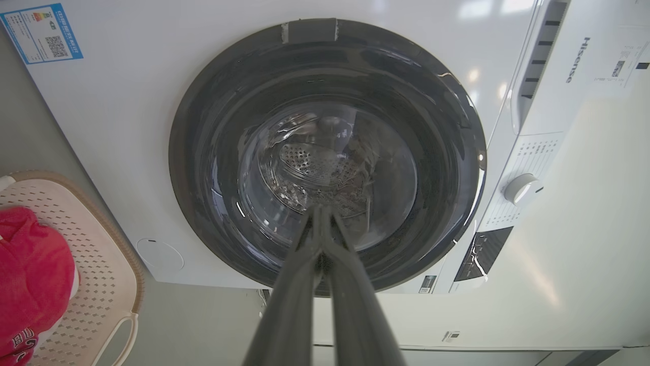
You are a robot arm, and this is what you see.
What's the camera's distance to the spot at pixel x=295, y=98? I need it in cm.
I'd estimate 34.1 centimeters.
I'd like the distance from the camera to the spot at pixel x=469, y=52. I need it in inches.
I'd say 11.8 inches.
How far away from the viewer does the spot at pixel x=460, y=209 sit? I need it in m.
Roughly 0.381 meters from the viewpoint.
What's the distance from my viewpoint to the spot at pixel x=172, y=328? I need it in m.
About 0.715 meters.
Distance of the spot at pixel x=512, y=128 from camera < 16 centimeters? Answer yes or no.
no
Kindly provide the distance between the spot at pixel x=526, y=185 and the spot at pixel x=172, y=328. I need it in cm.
It's about 95.1 centimeters.
